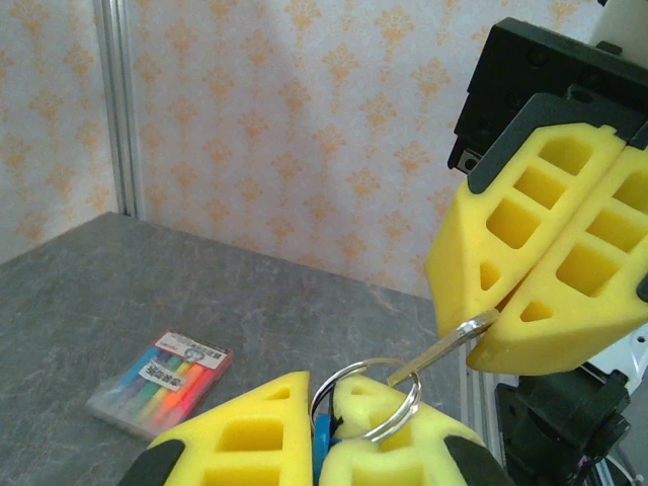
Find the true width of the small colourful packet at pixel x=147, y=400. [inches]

5.3

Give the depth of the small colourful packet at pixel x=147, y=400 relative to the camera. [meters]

0.417

